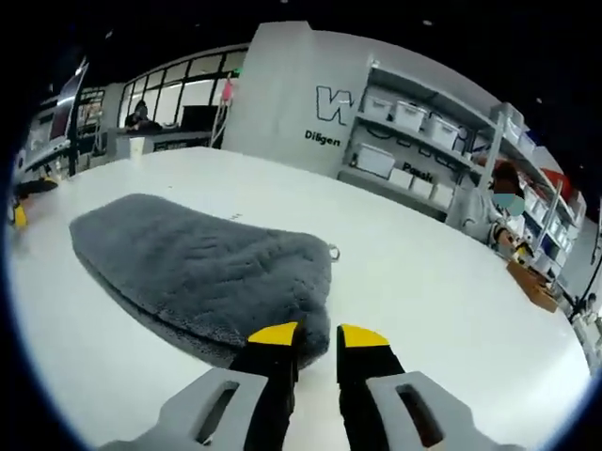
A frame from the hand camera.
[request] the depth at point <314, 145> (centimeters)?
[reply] Its depth is about 234.8 centimeters.
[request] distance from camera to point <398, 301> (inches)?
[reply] Roughly 9.4 inches.
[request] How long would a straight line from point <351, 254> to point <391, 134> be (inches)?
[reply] 91.5 inches
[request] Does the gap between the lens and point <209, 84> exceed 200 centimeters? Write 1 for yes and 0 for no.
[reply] 1
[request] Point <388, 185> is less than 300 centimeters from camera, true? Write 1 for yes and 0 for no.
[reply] 1
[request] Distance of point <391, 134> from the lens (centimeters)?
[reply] Roughly 205.7 centimeters from the viewpoint.
